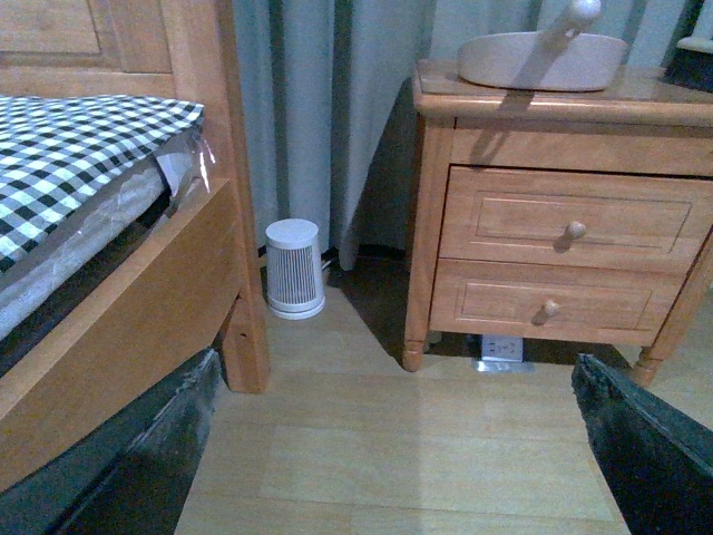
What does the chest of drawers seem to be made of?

wood

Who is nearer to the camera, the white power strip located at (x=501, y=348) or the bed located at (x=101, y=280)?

The bed

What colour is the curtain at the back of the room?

blue-grey

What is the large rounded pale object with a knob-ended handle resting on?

the top of the chest of drawers

